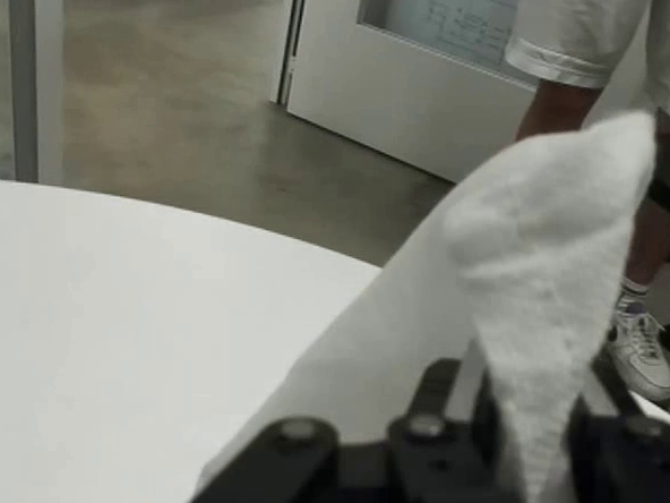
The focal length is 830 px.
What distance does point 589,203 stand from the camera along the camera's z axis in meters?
0.143

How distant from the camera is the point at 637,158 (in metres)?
0.145

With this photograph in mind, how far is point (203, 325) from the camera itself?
412 millimetres

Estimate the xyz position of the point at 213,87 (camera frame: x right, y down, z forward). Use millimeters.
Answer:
(-382, -514, 2661)

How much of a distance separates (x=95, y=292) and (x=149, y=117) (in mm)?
2086

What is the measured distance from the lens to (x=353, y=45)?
2.420 metres

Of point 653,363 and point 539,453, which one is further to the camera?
point 653,363

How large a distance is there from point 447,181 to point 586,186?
2295 mm

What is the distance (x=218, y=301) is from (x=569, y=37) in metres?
1.180

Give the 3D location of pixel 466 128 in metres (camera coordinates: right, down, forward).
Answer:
(0.365, -0.338, 2.308)

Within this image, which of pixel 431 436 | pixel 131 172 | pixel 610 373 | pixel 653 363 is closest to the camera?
pixel 431 436

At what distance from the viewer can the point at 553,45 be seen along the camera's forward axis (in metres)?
1.467

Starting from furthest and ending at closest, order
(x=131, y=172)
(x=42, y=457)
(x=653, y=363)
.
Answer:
(x=131, y=172)
(x=653, y=363)
(x=42, y=457)

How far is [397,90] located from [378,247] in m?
0.572

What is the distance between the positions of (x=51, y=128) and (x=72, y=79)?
80.1 cm

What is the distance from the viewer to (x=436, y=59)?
2.281m

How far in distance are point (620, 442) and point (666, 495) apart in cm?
1.8

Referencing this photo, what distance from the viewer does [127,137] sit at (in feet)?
7.508

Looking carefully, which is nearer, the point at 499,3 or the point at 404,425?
the point at 404,425

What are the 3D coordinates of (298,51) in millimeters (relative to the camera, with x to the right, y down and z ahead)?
(-110, -601, 2548)

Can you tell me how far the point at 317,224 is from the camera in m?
2.079

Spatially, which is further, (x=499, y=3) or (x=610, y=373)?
(x=499, y=3)

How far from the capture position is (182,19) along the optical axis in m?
3.130
